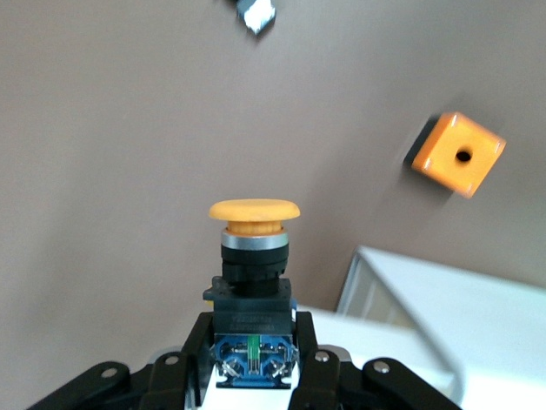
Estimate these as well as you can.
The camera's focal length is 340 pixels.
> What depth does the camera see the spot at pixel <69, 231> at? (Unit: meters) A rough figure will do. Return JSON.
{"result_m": 0.49}
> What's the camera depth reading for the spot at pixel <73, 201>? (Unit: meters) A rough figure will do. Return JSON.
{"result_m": 0.48}
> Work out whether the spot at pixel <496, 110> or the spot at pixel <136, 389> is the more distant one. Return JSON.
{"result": "spot at pixel <496, 110>"}
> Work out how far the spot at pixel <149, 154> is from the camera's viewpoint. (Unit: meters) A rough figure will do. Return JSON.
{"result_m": 0.47}
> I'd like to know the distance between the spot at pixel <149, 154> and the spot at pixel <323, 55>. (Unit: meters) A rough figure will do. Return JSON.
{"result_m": 0.27}
